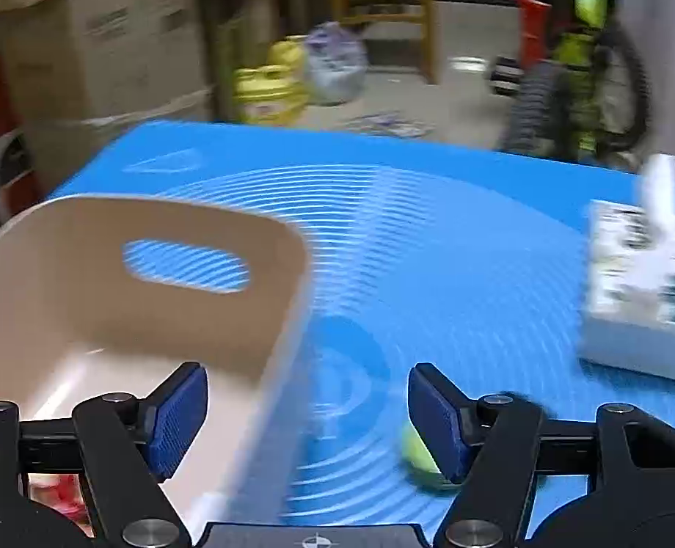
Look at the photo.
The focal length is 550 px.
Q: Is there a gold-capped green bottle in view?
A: No
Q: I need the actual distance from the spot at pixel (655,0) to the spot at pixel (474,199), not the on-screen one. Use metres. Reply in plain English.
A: Between the spot at pixel (655,0) and the spot at pixel (474,199), the distance is 1.24 metres.
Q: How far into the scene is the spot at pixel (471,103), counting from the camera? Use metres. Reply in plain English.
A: In camera coordinates, the spot at pixel (471,103) has a depth of 1.76 metres.
